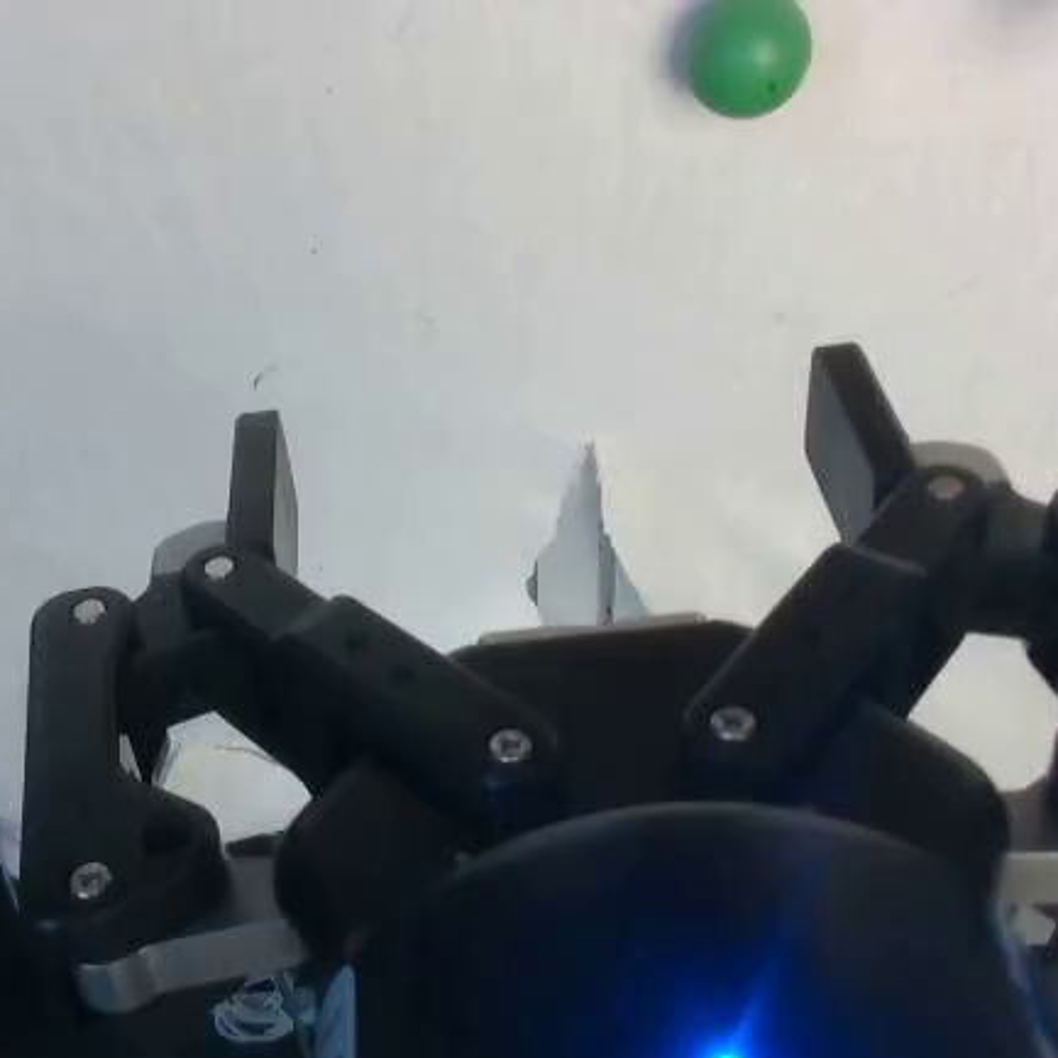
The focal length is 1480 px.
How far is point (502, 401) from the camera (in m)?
0.670
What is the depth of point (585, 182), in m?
0.585
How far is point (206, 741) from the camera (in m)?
0.869
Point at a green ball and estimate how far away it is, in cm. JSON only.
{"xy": [748, 54], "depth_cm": 50.6}
